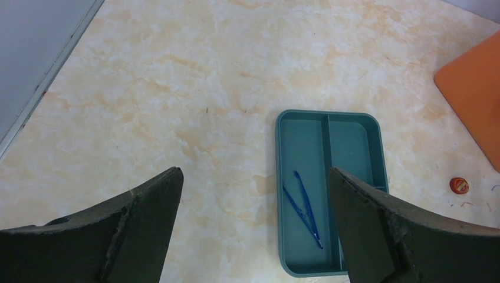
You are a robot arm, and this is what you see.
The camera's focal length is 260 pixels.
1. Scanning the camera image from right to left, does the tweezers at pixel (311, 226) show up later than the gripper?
no
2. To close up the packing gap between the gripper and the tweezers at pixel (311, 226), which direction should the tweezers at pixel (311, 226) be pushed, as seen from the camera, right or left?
left
